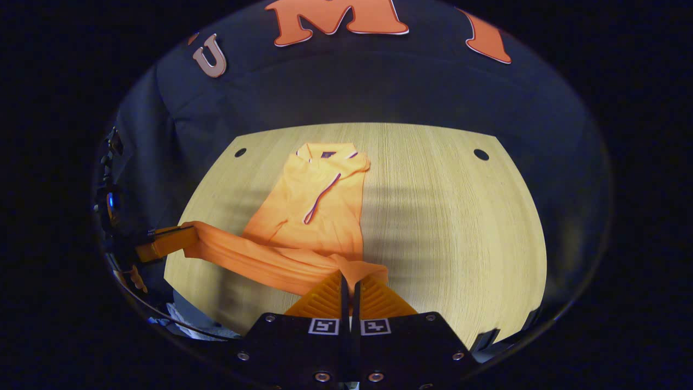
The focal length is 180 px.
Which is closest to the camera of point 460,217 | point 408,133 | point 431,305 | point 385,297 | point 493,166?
point 385,297

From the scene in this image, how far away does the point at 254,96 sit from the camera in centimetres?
46.6

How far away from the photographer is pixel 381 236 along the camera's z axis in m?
0.304

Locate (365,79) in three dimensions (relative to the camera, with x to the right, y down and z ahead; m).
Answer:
(0.053, -0.381, 0.400)

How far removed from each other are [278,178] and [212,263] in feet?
1.020

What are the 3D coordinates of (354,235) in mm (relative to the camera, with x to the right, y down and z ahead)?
(15, 83, 308)

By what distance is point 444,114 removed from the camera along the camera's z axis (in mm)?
458

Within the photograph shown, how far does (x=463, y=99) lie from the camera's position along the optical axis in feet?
1.229

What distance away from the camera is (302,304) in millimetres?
85

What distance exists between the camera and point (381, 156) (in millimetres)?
450

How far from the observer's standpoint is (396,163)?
424mm

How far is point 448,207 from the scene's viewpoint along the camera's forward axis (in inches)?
12.63

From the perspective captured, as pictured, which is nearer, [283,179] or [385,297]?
[385,297]

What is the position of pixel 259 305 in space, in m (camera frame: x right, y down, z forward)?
(-0.165, 0.234, 0.234)

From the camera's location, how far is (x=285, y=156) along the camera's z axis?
0.509 meters

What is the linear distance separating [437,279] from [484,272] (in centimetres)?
10.3

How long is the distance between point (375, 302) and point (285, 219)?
28.6cm

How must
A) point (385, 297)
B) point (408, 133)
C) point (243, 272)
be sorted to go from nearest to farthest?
1. point (385, 297)
2. point (243, 272)
3. point (408, 133)

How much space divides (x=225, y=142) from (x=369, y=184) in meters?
0.720

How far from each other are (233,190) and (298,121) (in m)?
0.371

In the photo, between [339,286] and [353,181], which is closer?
[339,286]

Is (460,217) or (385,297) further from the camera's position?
(460,217)

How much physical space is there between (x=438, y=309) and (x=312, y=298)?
242 mm
